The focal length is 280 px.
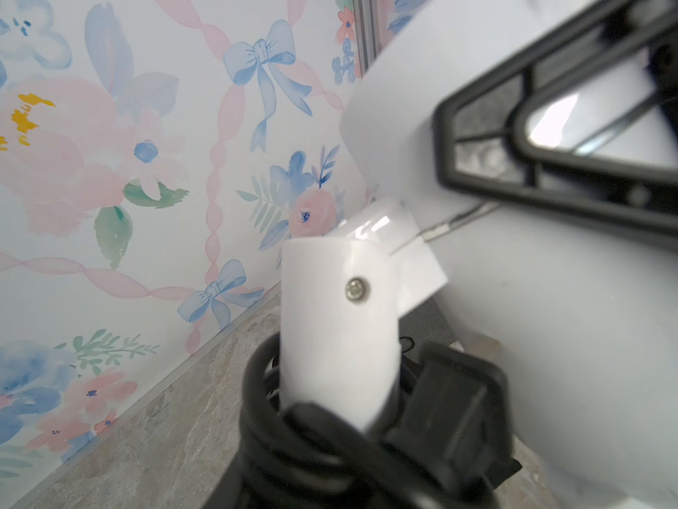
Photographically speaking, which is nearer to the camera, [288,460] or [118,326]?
[288,460]

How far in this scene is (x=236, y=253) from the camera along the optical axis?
0.566 m

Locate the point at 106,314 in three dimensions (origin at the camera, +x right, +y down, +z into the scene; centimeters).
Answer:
(-36.4, 8.8, 44.0)

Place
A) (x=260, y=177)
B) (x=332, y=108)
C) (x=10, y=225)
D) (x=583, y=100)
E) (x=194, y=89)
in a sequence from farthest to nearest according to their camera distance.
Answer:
(x=332, y=108), (x=260, y=177), (x=194, y=89), (x=10, y=225), (x=583, y=100)

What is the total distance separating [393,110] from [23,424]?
2.108ft

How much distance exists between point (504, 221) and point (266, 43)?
21.95 inches

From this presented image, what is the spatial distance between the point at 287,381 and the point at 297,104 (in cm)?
57.7

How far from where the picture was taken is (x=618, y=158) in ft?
0.173

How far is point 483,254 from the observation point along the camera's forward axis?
0.234ft

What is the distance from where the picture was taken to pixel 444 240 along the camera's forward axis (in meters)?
0.075

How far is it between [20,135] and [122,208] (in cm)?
12.1

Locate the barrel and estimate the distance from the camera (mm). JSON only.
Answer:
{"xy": [596, 344], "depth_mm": 64}

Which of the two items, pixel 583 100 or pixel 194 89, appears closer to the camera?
pixel 583 100

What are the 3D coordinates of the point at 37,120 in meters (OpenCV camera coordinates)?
(-0.356, -0.148, 0.335)

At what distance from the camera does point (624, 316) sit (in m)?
0.060

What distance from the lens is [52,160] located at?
0.353 m

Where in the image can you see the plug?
(455, 409)

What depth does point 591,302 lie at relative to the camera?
62 mm

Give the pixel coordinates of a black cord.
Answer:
(284, 440)

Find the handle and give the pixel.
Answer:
(337, 317)

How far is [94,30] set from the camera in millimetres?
345
